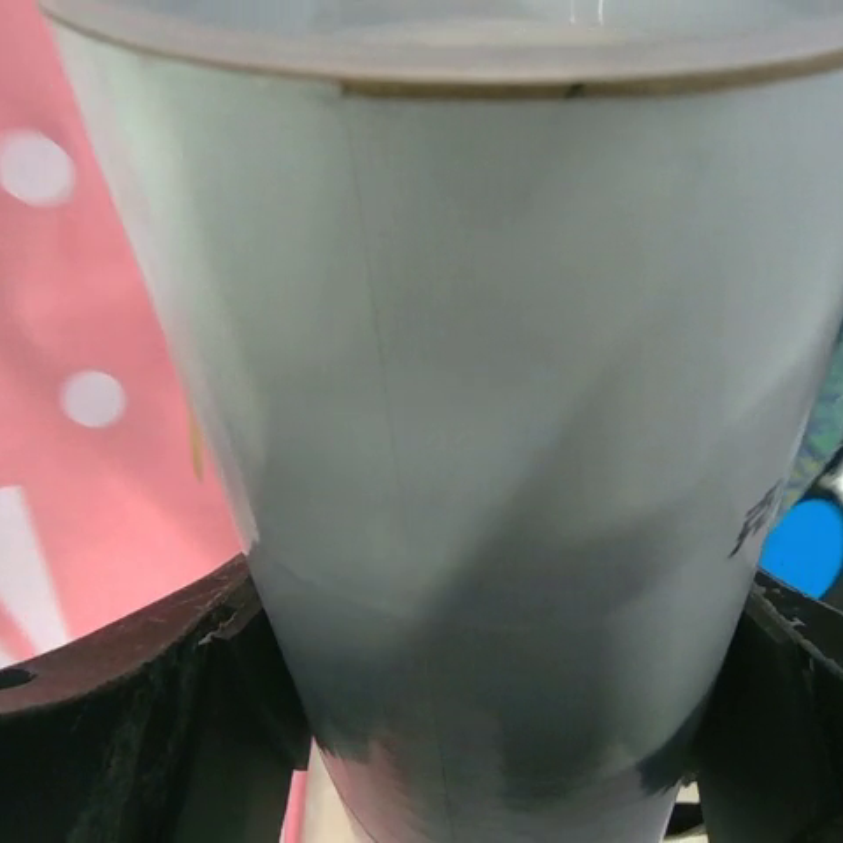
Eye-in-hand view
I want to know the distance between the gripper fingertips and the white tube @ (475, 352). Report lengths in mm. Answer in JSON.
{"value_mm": 99}
